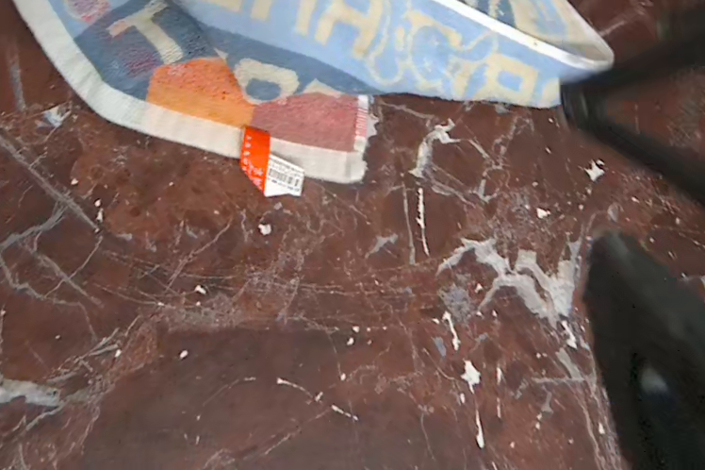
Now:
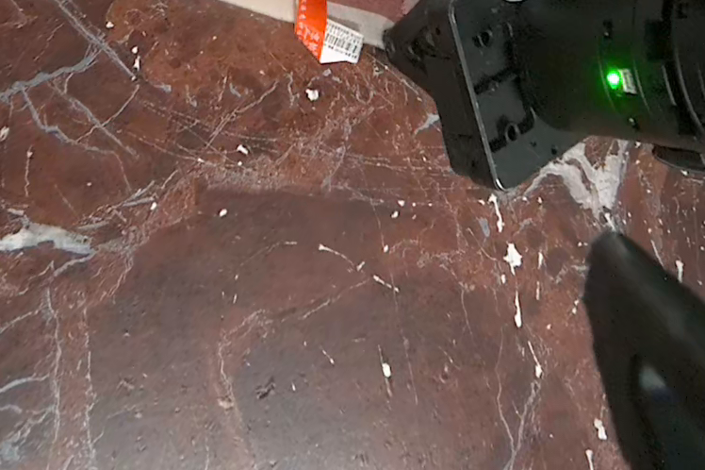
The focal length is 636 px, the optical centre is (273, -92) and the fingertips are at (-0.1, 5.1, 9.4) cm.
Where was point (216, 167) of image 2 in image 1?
[176, 309]
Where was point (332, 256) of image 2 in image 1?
[290, 389]
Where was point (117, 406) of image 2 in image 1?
out of view
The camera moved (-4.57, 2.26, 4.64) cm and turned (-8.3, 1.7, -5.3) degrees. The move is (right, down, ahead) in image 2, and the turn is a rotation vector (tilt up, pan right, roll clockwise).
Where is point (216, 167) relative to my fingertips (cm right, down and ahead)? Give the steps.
In image 1: (176, 309)
Lens distortion: small
Corrected for the turn = (176, 309) rotated by (8.3, -1.7, 5.3) degrees = (134, 182)
Disparity in x = 134 - 216 = -82 px
Pixels from centre = 134 - 273 = -139 px
Depth = (focal length · move right - pixels from centre · move ahead) / disparity = (636 · (-4.57) - (-139) · 4.64) / (-82) = (-2906.52 - (-644.96)) / (-82) = -2261.56 / (-82) = 27.6 cm
Right of the camera ≈ -2.5 cm
Down from the camera ≈ 10.5 cm
From the fingertips = (right, down, depth) - fingertips = (-2.5, 10.5, 27.6) - (-0.1, 5.1, 9.4) = (-2.4, 5.4, 18.2) cm
Between the fingers? no
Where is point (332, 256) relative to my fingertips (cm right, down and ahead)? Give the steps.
In image 1: (290, 389)
Lens distortion: small
Corrected for the turn = (290, 389) rotated by (8.3, -1.7, 5.3) degrees = (234, 257)
Disparity in x = 234 - 332 = -98 px
Pixels from centre = 234 - 273 = -39 px
Depth = (focal length · move right - pixels from centre · move ahead) / disparity = (636 · (-4.57) - (-39) · 4.64) / (-98) = (-2906.52 - (-180.96)) / (-98) = -2725.56 / (-98) = 27.8 cm
Right of the camera ≈ 2.6 cm
Down from the camera ≈ 14.1 cm
From the fingertips = (right, down, depth) - fingertips = (2.6, 14.1, 27.8) - (-0.1, 5.1, 9.4) = (2.7, 9.0, 18.4) cm
Between the fingers? no
